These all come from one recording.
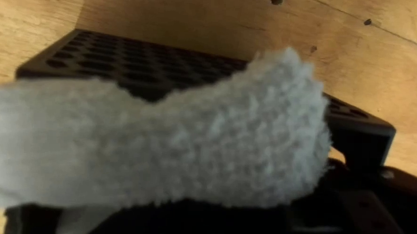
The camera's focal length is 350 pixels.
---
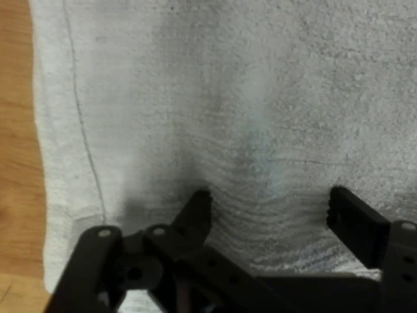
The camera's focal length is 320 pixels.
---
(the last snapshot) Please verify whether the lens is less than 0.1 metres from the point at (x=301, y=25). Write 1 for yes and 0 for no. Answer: 0
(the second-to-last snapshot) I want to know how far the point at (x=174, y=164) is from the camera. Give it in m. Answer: 0.086 metres.
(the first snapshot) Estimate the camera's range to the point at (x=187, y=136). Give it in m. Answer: 0.085 metres.
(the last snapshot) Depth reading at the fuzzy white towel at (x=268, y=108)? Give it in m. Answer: 0.144 metres.
